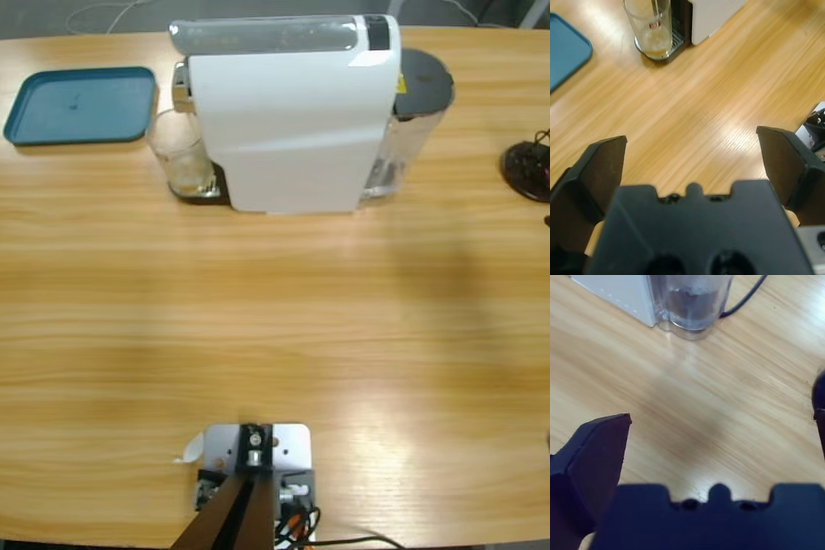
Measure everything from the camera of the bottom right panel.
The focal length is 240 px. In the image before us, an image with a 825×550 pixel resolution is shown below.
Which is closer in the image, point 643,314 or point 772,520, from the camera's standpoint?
point 772,520

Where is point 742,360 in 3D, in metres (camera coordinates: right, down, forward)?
(0.075, -0.071, 0.330)

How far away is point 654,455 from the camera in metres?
0.300

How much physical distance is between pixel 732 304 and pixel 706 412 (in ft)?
0.527

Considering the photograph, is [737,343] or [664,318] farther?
[737,343]

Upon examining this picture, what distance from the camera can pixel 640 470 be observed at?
296mm

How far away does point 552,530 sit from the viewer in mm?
76

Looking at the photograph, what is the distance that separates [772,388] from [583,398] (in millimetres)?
242

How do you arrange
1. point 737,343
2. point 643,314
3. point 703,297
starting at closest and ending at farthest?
point 703,297, point 643,314, point 737,343

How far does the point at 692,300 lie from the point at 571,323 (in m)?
0.169

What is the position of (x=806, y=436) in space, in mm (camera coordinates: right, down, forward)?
(160, 32, 309)

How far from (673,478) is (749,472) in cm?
9.5

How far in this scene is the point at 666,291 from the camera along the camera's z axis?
0.259 metres

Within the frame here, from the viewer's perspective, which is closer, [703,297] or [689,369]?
[703,297]

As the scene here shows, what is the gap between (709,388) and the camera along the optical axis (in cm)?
32.0

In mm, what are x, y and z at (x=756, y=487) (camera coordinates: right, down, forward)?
(86, 94, 294)

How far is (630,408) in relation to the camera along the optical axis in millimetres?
312

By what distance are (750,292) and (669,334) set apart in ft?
0.427

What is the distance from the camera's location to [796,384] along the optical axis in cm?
32.4

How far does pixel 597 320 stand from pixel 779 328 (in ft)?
0.807

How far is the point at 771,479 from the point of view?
296 mm

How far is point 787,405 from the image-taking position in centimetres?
31.8

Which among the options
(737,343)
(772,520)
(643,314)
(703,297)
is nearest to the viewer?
(772,520)
